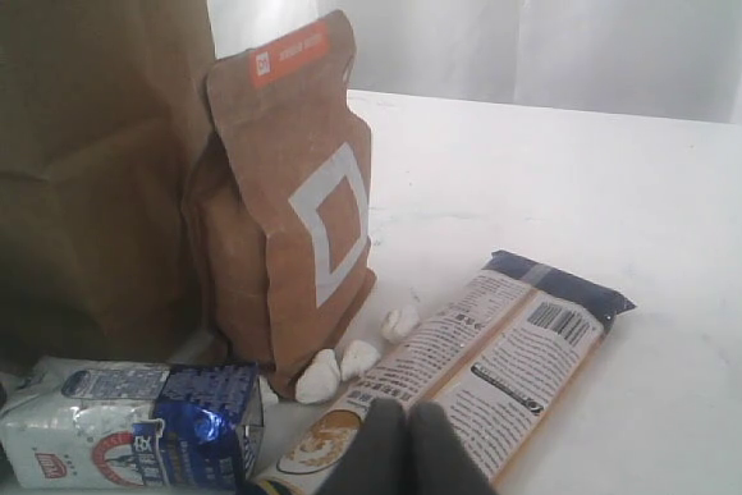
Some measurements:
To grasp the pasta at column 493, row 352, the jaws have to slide right.
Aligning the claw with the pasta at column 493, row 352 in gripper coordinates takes 2.0 in right and 3.5 in down.
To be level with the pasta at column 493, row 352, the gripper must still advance 8.4 in.
